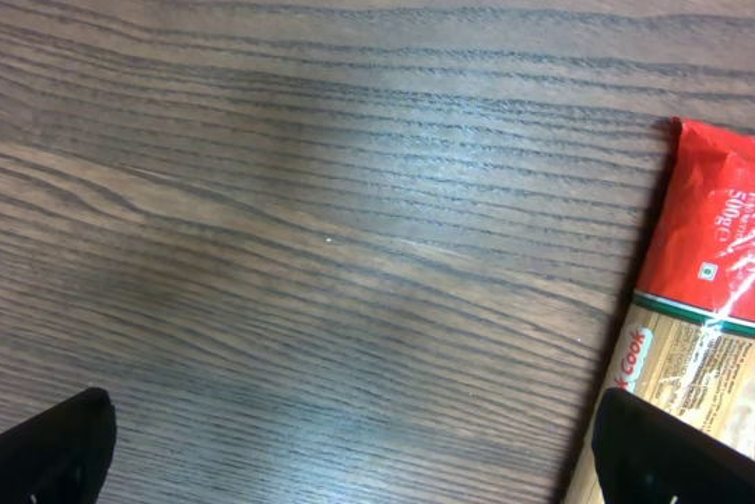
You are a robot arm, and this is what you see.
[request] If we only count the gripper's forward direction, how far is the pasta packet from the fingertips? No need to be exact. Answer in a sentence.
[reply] The pasta packet lies ahead of the gripper tips, along the gripper axis, by 62 mm.
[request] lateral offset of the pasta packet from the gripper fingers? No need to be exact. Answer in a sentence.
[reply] For the fingers to line up with the pasta packet, the hand should shift 131 mm right.
